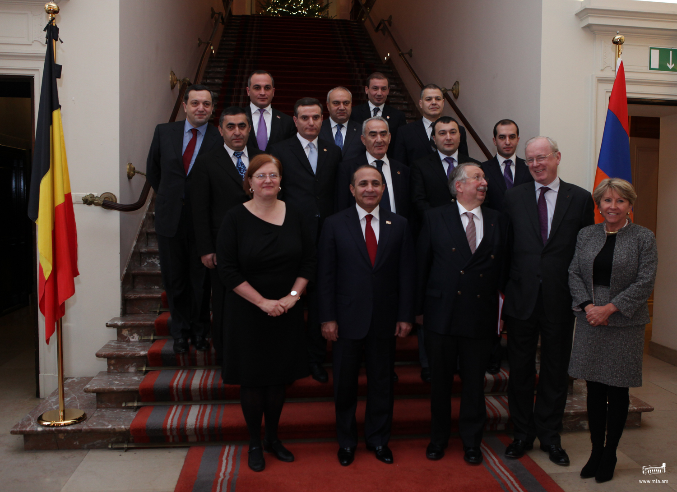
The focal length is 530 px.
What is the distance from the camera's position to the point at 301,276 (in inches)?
108

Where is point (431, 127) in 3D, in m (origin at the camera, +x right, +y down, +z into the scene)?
(0.67, -0.84, 3.77)

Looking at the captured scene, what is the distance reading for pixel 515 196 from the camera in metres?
2.97

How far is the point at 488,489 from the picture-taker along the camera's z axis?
263 centimetres

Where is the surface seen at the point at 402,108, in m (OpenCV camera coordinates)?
(0.91, -1.95, 7.46)

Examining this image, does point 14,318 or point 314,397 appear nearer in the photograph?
point 314,397

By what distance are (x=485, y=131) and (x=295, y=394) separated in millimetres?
3092

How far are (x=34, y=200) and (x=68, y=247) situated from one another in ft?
1.13

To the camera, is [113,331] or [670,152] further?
[670,152]

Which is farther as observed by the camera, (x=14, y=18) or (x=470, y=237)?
(x=14, y=18)

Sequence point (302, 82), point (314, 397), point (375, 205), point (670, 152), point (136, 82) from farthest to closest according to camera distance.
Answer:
point (302, 82) > point (670, 152) > point (136, 82) > point (314, 397) > point (375, 205)

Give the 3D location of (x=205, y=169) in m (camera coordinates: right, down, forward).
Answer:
(-0.77, -0.44, 3.08)

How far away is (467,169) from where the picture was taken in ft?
9.18

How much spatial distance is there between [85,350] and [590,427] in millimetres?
3436

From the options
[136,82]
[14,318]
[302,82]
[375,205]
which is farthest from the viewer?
[302,82]

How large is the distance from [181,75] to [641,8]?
4797 mm

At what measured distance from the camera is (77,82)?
387 cm

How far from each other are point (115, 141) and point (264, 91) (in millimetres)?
1242

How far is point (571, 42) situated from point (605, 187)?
6.23ft

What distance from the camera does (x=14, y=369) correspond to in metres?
4.61

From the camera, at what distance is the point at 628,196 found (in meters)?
2.59

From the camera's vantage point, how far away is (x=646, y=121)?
6.89 m

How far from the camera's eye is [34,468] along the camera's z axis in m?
2.88
